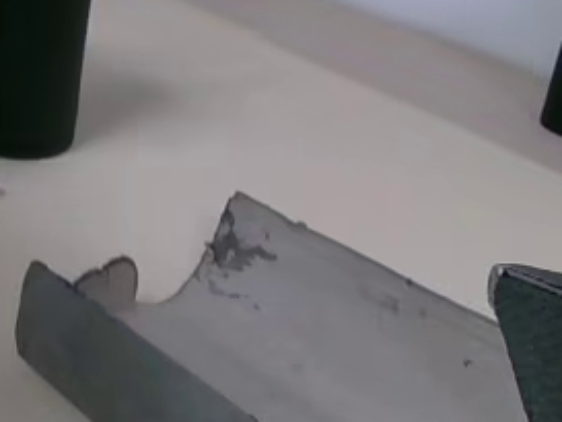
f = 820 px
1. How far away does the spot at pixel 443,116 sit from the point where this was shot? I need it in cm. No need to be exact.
~61 cm.
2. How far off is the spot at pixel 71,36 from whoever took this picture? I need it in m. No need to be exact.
~0.41 m.
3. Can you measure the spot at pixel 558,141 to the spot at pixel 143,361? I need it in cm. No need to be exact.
~45 cm.
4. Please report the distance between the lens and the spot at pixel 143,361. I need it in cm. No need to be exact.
~24 cm.
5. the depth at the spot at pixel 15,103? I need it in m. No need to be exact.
~0.41 m.
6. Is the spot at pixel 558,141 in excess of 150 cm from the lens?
No.
